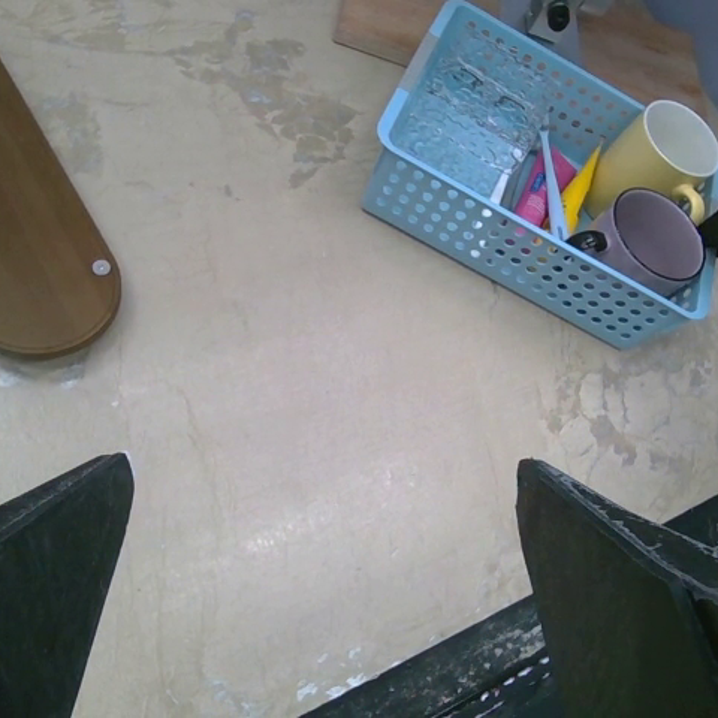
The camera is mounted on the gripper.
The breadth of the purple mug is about 9.2 centimeters.
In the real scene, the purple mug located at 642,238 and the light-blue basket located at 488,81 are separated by 21.7 centimeters, point to point.
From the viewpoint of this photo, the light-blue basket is 61.6 centimeters away.
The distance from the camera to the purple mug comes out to 53.3 centimeters.
